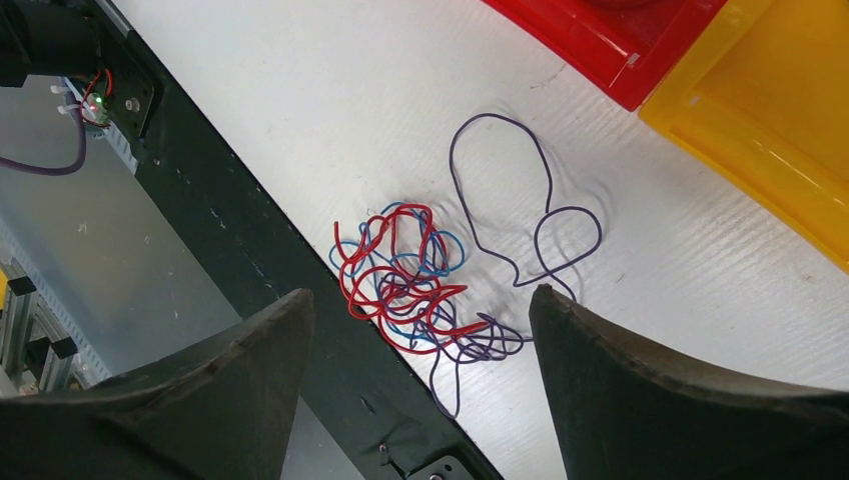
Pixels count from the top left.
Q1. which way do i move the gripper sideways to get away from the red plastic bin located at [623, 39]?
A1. Left

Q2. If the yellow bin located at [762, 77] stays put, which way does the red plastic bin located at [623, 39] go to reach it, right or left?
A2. Right

